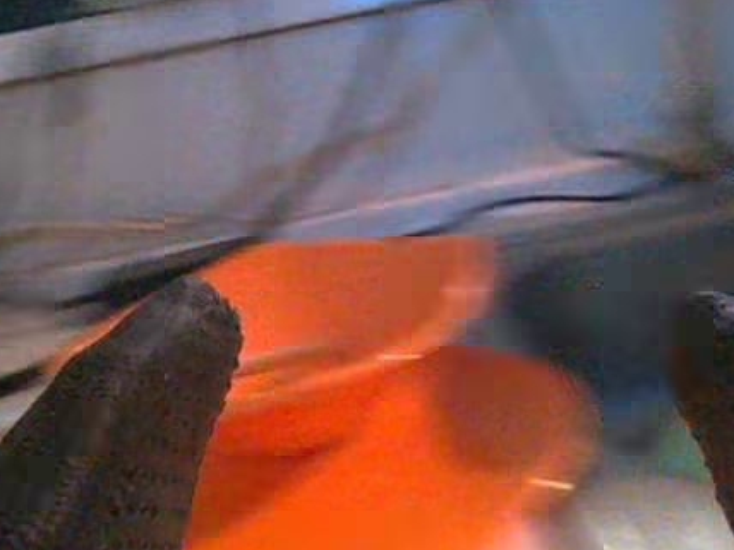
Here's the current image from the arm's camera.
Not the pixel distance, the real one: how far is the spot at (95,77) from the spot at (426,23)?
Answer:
~10.9in.
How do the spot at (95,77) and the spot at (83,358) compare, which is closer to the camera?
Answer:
The spot at (83,358).
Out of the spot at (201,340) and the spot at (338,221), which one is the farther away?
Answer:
The spot at (338,221).
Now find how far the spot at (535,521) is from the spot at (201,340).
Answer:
~8.0in.
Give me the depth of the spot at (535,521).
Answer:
~10.1in.
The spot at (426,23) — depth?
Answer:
~22.3in.
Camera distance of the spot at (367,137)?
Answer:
~23.5in.
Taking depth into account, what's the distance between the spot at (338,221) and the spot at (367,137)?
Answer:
~3.1in.
